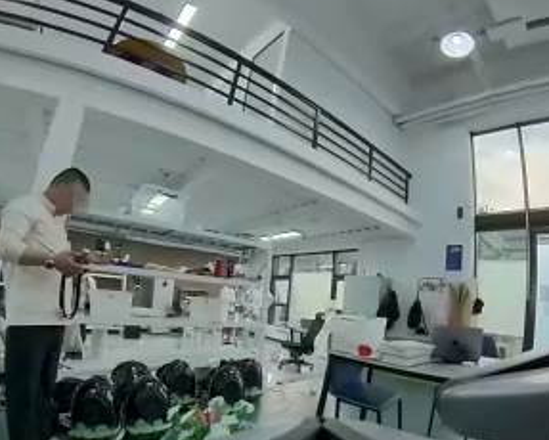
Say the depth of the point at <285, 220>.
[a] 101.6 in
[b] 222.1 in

b

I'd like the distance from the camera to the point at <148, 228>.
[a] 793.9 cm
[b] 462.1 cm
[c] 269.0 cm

c

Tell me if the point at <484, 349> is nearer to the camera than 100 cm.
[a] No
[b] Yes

a

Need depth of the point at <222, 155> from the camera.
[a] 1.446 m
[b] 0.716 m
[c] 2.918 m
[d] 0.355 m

c

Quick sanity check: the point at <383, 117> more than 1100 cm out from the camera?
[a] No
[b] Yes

a

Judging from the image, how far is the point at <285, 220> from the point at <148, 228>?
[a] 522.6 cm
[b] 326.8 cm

b

